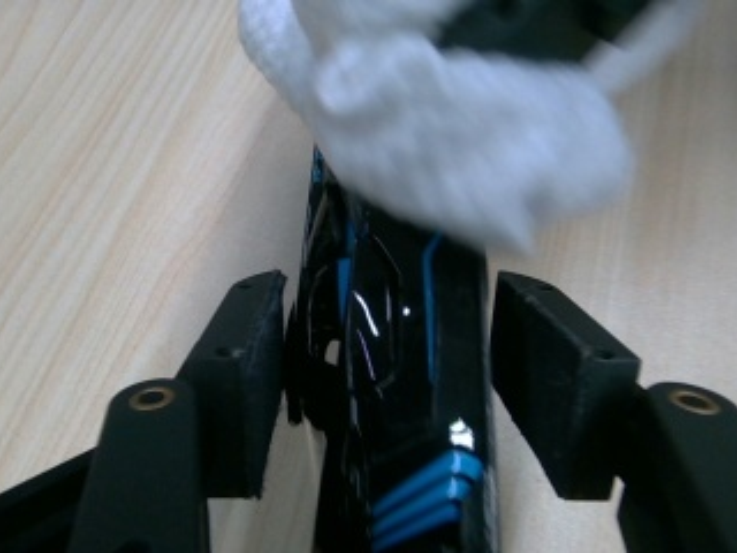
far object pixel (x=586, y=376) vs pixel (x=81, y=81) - pixel (x=81, y=81)
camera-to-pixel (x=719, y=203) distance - 15.2cm
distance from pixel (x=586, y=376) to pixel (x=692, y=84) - 14.6cm
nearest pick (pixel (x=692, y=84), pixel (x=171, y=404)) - pixel (x=171, y=404)
